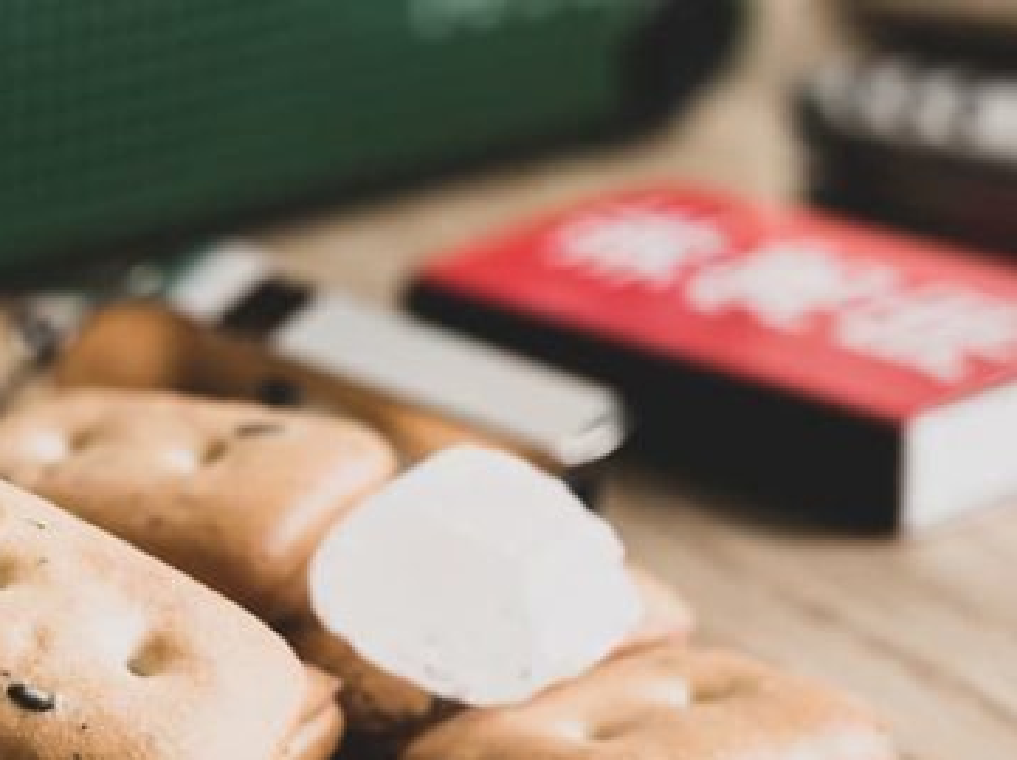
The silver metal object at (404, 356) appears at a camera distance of 25.7 centimetres.
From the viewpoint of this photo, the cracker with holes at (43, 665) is 19.6 centimetres away.
